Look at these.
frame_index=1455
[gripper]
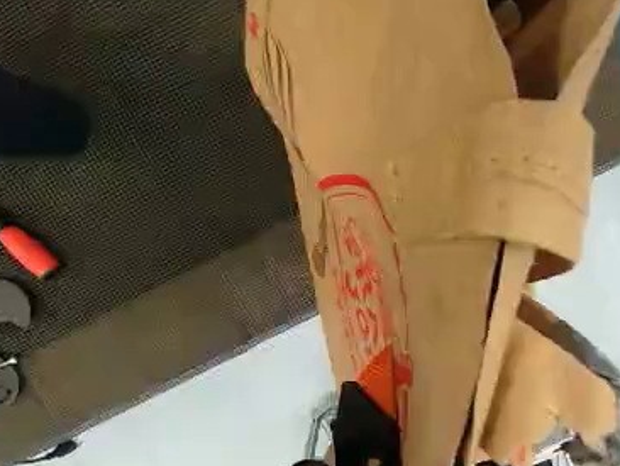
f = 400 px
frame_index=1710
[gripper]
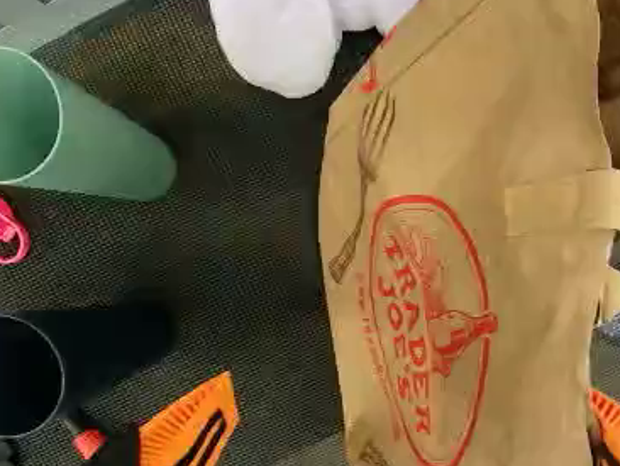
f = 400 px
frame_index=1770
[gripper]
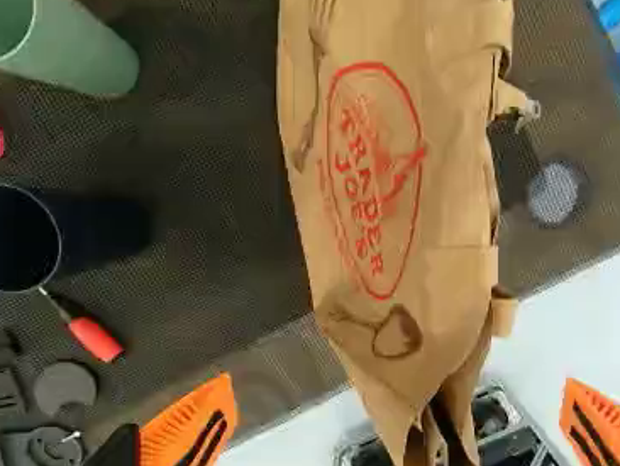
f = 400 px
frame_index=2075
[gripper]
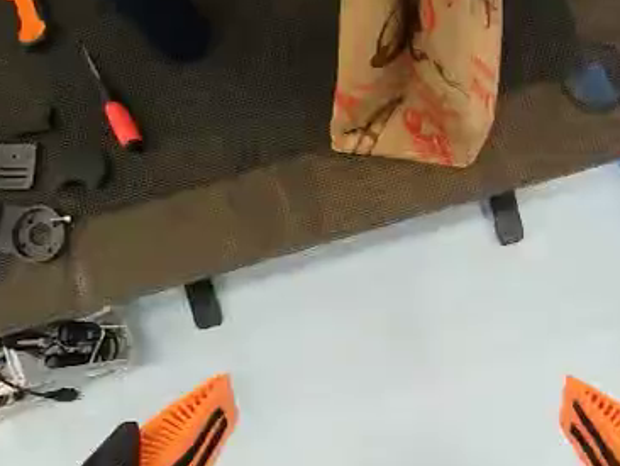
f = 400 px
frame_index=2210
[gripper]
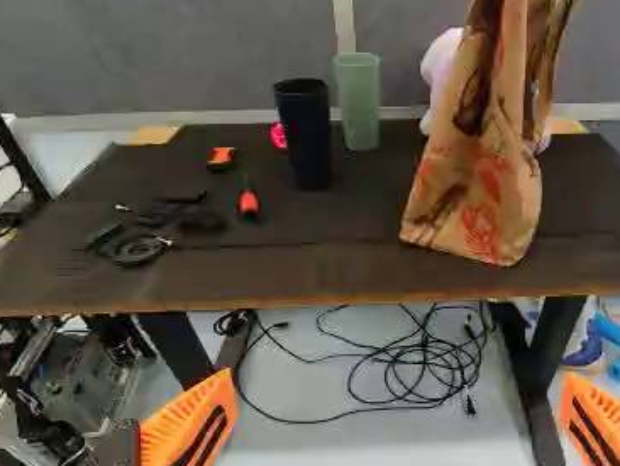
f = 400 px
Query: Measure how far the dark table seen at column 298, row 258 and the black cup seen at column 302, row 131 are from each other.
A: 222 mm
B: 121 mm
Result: A
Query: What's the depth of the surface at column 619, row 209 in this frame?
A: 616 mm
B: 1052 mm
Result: A
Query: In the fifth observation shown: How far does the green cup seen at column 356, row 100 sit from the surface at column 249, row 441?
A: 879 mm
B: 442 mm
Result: A
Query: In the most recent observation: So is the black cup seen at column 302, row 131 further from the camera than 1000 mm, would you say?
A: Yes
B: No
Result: B
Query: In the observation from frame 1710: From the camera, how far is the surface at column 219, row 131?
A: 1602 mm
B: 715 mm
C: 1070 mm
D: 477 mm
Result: D
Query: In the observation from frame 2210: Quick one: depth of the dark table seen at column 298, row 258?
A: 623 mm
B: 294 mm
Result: A
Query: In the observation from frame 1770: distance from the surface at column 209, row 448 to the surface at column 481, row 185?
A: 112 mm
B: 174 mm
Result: B
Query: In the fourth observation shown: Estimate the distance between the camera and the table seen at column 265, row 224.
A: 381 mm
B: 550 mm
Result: B
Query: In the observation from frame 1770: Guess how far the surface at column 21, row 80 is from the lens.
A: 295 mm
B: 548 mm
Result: B
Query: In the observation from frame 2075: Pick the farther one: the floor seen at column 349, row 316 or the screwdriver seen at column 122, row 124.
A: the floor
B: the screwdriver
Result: A
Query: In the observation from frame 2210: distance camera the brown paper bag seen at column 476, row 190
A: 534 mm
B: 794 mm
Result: A
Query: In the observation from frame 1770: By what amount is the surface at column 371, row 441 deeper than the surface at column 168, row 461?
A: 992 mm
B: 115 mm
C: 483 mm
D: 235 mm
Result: A
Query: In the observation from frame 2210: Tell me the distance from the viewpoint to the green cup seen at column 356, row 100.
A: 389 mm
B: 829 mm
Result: B
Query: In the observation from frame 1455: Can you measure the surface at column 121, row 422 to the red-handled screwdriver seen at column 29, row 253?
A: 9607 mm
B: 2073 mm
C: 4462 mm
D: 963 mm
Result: D
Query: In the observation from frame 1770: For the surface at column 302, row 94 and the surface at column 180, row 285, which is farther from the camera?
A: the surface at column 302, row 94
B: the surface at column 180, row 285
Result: B
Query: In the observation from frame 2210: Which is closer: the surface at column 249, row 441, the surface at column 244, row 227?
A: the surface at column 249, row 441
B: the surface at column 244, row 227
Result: B
